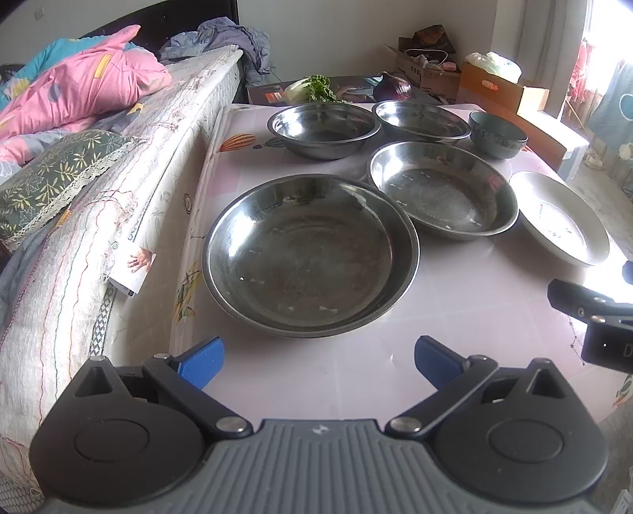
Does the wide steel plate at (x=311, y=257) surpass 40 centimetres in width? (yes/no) No.
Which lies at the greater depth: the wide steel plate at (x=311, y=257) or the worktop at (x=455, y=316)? The wide steel plate.
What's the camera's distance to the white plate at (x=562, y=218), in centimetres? ~32.7 centimetres.
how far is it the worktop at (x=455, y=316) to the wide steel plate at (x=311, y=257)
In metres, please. ~0.153 metres.
